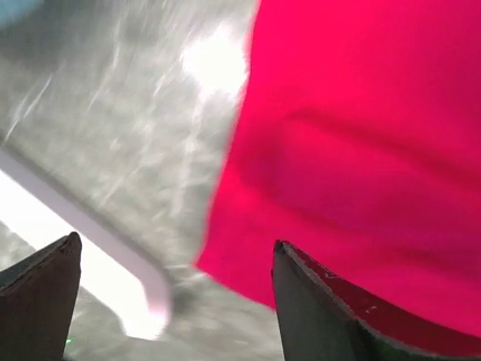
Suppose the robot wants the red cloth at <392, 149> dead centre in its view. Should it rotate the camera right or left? right
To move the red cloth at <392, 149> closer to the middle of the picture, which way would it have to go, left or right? left
